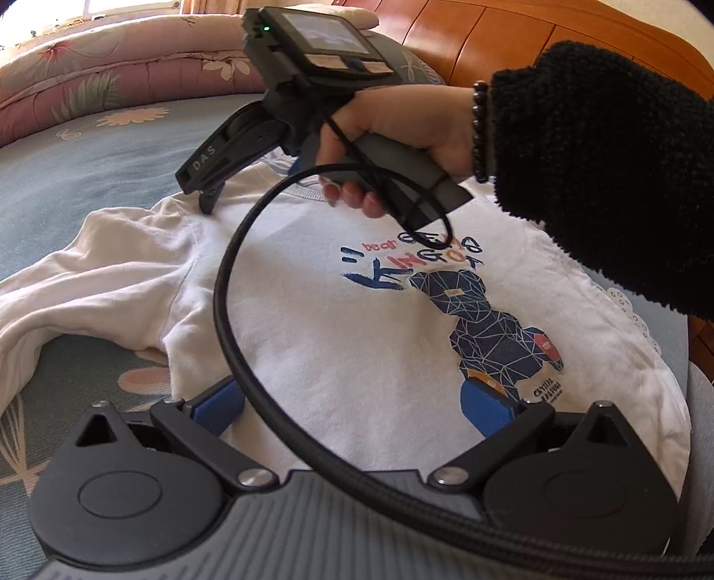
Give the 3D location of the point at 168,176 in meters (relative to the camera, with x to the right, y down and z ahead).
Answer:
(-0.198, -0.133, 0.297)

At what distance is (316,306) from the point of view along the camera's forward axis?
20.1 centimetres

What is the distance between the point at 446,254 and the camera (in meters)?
0.274

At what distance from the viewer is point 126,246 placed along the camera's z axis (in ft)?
0.629

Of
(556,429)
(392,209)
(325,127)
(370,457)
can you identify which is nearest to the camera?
(556,429)

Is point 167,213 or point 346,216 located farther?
point 346,216

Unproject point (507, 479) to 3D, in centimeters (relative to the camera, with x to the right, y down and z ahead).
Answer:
(3.2, 3.7, 5.7)

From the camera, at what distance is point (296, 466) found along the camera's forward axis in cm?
12.7

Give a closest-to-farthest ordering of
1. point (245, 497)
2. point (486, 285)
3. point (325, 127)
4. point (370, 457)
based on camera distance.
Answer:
1. point (245, 497)
2. point (370, 457)
3. point (325, 127)
4. point (486, 285)

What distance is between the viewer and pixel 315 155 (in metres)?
0.206

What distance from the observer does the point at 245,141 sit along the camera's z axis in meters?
0.192

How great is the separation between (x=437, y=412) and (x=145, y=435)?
13.3cm

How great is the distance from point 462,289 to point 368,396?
12.8 cm

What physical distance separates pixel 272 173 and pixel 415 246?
0.162m

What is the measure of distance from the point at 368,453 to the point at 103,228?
229 millimetres

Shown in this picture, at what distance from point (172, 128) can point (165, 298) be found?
41.2 centimetres

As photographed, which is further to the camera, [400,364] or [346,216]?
[346,216]

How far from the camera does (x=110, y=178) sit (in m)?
0.274

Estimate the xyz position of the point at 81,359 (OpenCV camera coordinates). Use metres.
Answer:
(-0.146, 0.031, 0.132)

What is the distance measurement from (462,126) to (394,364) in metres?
0.135

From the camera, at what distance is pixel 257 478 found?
6.2 cm

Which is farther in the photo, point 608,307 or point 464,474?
point 608,307

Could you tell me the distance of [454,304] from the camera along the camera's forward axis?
228 mm
